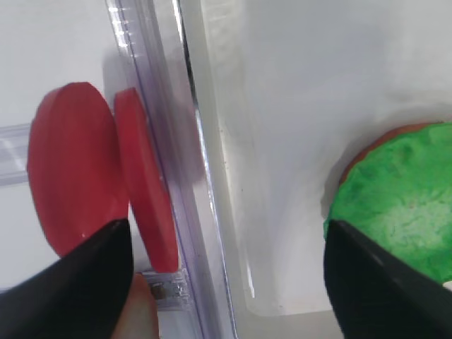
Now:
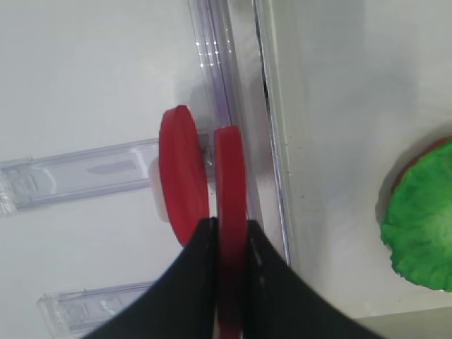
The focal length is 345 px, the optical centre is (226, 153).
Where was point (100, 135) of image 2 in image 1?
out of view
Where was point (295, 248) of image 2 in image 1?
[233, 244]
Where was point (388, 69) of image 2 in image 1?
[339, 46]
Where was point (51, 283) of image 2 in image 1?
out of view
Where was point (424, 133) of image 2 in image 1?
[376, 122]
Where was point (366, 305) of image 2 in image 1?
[309, 301]
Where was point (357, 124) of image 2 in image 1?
[302, 110]
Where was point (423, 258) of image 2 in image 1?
hidden
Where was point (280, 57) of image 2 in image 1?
[212, 25]
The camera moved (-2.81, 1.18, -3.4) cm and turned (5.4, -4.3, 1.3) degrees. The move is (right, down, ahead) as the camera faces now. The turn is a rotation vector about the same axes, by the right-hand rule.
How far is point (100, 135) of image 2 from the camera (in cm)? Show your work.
Same point in image 1: out of view, so can't triangulate
Estimated depth ≈ 23.0 cm
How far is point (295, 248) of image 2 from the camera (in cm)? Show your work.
Same point in image 1: (233, 244)
Lens distortion: small
Without the rotation = (233, 244) rotated by (-5.4, 4.3, -1.3) degrees = (262, 280)
Parallax in x = 262 - 295 = -33 px
Pixels from centre = 262 - 226 = 36 px
Depth = (focal length · move right - pixels from centre · move ahead) / parallax = (345 · (-2.81) - 36 · (-3.4)) / (-33) = (-969.45 - (-122.4)) / (-33) = -847.05 / (-33) = 25.7 cm
